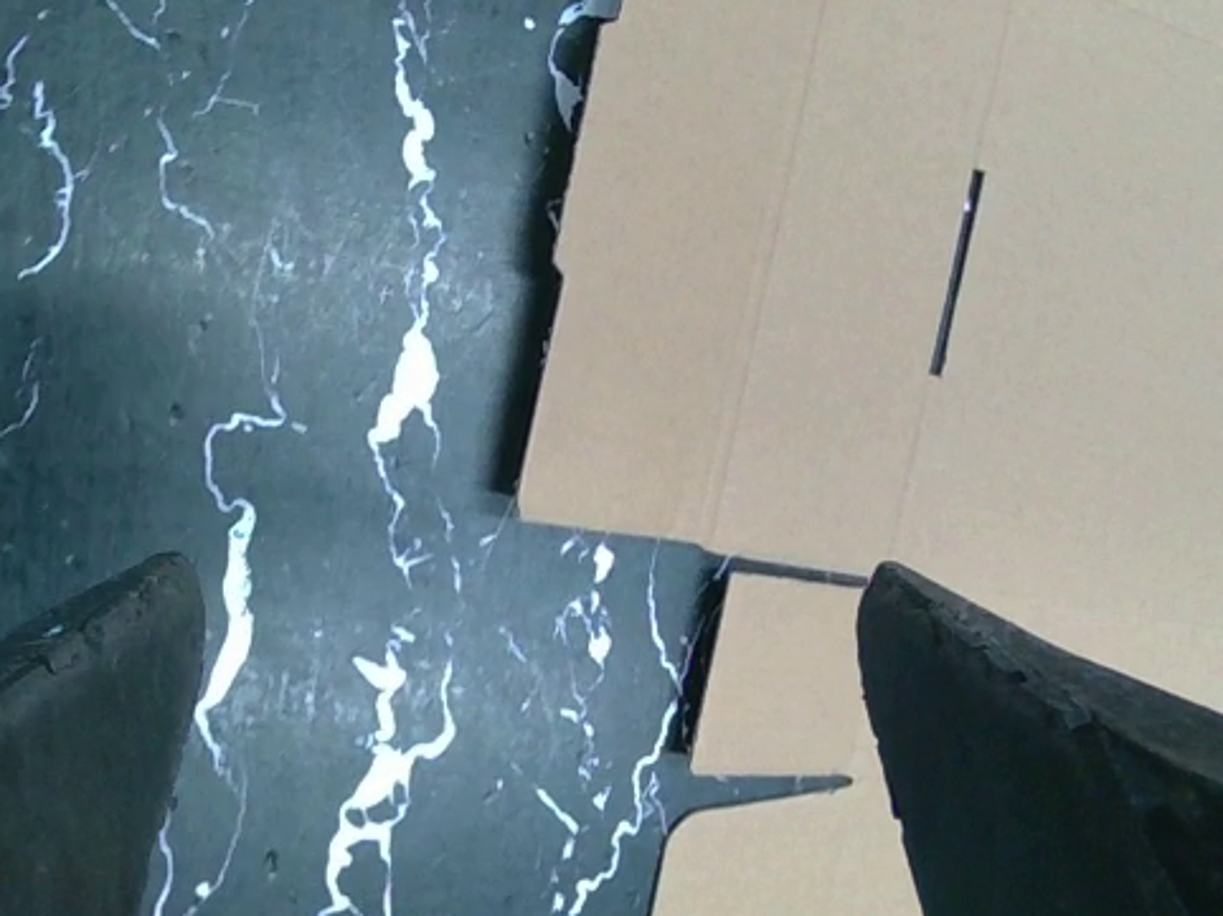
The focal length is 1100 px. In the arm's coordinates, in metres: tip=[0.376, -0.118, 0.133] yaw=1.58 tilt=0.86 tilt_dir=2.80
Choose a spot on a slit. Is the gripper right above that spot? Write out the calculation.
Slit: pixel (940, 353)
Going straight down, the gripper lands at: (350, 481)
Offset right in the image ≈ 0.169 m
Offset up in the image ≈ 0.030 m
Image right, in the arm's axes = (cos(yaw), sin(yaw)) = (cos(1.58), sin(1.58)) = (-0.009, 1.000)
Image up, in the arm's axes = (-sin(yaw), cos(yaw)) = (-1.000, -0.009)
Move = offset right × image right + offset up × image up = 0.169 × (-0.009, 1.000) + 0.030 × (-1.000, -0.009) = (-0.032, 0.169) m
Target = tip + move = (0.376, -0.118) + (-0.032, 0.169) = (0.344, 0.051) m
Length of the move = √((-0.032)² + 0.169²) = 0.172 m
Lined up (within 0.02 m)? 0.172 ≥ 0.02, so no
